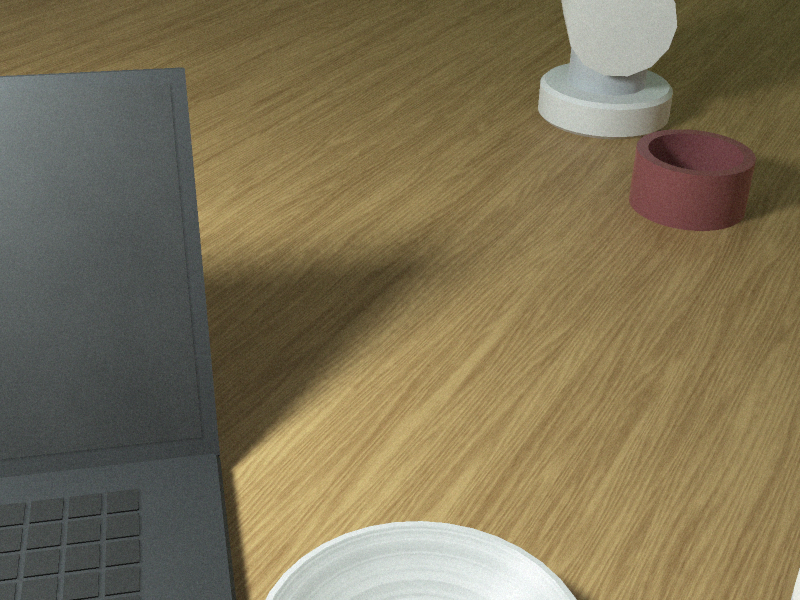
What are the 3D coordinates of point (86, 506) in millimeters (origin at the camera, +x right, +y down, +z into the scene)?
(-161, 106, 562)

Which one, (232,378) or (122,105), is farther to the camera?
(232,378)

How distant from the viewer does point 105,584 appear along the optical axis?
51.6 cm

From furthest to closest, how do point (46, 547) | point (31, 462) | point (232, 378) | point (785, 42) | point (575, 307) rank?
1. point (785, 42)
2. point (575, 307)
3. point (232, 378)
4. point (31, 462)
5. point (46, 547)

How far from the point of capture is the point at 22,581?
1.699ft

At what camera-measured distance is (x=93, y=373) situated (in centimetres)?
59.2

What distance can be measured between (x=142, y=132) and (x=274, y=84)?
1.803 ft

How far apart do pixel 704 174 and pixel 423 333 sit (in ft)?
0.91

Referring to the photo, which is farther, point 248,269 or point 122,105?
point 248,269

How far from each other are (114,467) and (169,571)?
0.287 feet

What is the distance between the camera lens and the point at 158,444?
0.60 metres

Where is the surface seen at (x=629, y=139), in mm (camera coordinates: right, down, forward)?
(217, -152, 1031)

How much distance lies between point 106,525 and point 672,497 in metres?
0.30

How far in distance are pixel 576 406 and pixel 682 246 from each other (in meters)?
0.24

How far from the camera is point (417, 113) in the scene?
1.07 meters

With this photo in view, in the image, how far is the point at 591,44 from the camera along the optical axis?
992 mm

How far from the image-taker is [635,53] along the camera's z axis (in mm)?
994

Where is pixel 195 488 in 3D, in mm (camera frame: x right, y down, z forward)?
(-108, 100, 577)

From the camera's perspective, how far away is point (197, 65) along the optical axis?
118.0cm

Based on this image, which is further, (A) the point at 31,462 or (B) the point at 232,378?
(B) the point at 232,378

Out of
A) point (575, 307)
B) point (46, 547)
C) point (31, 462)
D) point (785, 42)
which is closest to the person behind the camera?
point (46, 547)

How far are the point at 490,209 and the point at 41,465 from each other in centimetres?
44.1

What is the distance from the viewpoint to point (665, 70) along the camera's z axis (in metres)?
1.20
